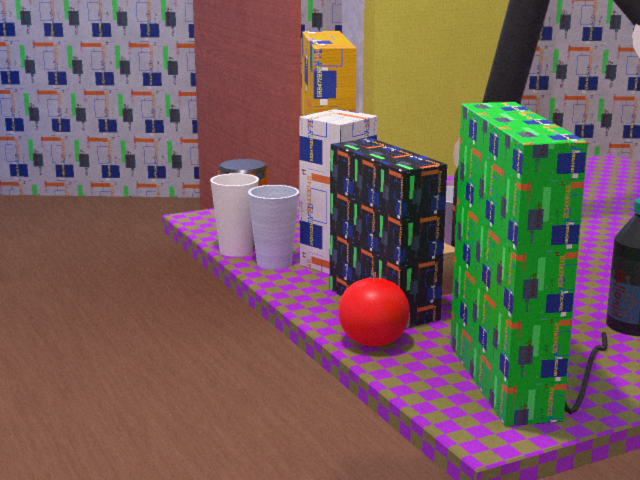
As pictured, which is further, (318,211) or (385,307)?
(318,211)

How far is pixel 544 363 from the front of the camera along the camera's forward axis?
3.185 ft

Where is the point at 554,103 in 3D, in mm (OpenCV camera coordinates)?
(1025, -597, 4466)

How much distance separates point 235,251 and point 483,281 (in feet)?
1.666

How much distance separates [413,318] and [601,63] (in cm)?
348.3

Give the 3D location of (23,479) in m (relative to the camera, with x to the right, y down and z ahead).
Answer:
(-0.697, 0.563, 2.403)

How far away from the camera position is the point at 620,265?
3.875 feet

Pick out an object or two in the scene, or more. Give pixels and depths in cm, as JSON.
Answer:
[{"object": "cup", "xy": [274, 224], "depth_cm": 137.5}]

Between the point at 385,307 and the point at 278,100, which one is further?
the point at 278,100

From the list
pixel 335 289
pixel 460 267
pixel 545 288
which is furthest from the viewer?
pixel 335 289

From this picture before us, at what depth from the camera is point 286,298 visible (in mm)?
1301

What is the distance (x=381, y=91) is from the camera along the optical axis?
3.071 meters

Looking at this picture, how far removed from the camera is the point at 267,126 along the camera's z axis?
3.276m

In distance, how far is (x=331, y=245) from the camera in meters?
1.308

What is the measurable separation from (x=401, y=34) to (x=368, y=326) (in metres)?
2.057

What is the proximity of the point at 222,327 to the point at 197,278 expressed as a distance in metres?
0.461

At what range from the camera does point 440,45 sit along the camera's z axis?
3.120m

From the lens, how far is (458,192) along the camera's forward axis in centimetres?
110.2
